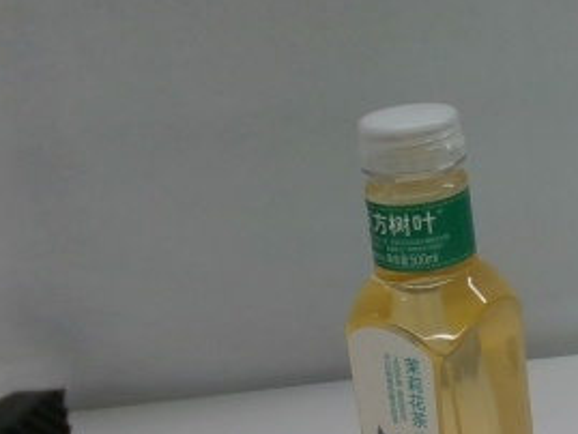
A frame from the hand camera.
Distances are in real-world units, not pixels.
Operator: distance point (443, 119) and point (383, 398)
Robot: I get 0.109 metres.
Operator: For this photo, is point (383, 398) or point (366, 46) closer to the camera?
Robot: Should be point (383, 398).
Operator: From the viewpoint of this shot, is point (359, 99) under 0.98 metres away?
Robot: yep
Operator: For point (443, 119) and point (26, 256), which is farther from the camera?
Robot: I think point (26, 256).
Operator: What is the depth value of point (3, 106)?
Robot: It's about 0.591 metres away.
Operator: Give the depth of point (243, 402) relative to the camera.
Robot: I'd estimate 0.619 metres.
